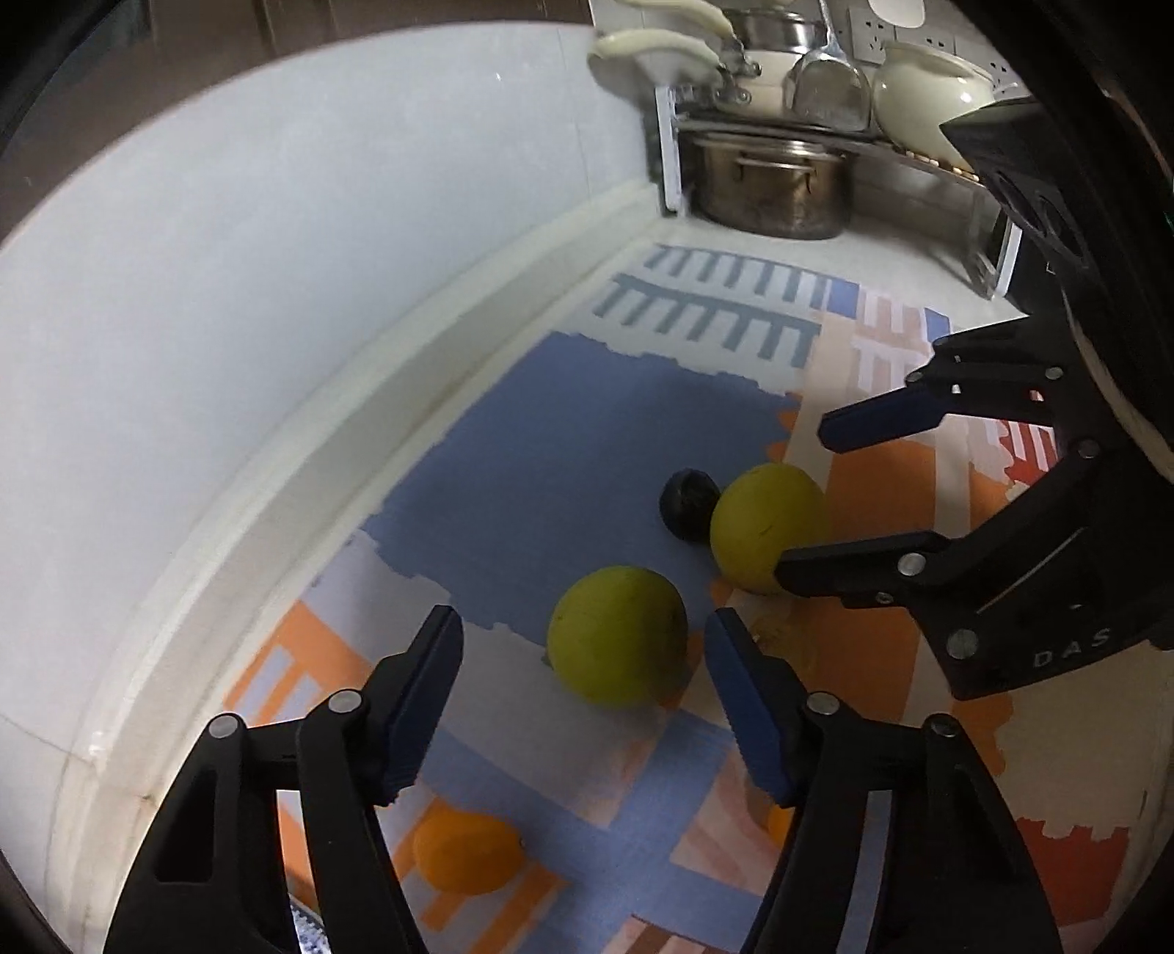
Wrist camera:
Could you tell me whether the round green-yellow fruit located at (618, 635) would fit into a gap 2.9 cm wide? nope
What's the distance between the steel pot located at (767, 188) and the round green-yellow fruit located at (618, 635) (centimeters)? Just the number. 44.6
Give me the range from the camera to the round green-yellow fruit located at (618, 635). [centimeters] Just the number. 12.8
